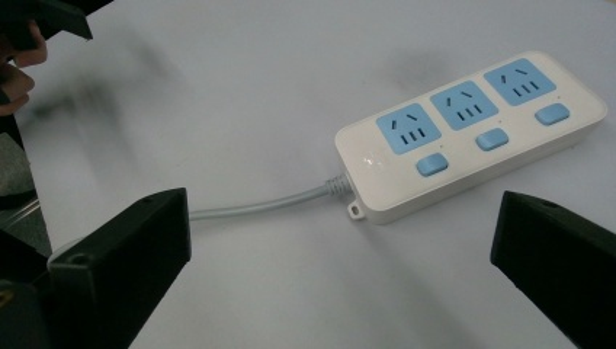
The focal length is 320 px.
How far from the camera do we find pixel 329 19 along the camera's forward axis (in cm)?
33.4

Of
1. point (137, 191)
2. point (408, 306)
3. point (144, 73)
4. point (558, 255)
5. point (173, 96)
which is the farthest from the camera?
point (144, 73)

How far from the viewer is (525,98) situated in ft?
0.691

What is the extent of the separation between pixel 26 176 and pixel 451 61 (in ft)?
5.166

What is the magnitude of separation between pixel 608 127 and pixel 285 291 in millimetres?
250

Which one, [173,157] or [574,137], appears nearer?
[574,137]

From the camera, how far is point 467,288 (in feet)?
0.622

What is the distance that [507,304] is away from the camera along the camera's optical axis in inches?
7.15

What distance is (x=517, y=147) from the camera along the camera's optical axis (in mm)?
196

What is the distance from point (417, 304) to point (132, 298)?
0.171 m

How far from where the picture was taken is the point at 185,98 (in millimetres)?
324

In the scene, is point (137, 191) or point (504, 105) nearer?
point (504, 105)

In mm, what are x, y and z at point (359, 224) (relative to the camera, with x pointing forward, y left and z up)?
(223, -37, -36)

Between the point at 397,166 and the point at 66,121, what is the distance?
1.184 feet

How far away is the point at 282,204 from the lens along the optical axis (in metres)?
0.230

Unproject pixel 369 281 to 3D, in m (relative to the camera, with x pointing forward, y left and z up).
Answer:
(0.204, -0.040, -0.069)

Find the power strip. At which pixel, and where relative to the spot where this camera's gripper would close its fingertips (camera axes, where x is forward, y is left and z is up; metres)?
(471, 131), offset (0.095, -0.099, 0.035)

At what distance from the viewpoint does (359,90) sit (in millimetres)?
279
